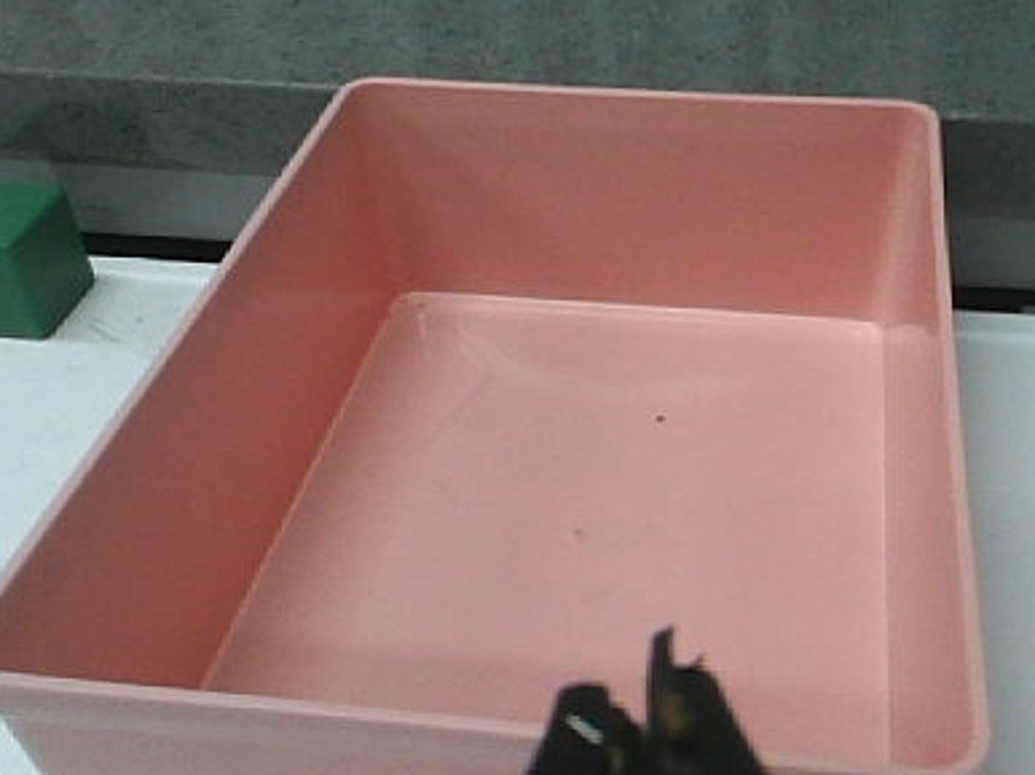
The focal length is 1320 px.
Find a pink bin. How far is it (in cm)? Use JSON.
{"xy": [441, 746], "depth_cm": 29.9}
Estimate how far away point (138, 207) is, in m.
0.621
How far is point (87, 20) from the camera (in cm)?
61.4
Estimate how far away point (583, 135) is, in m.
0.541
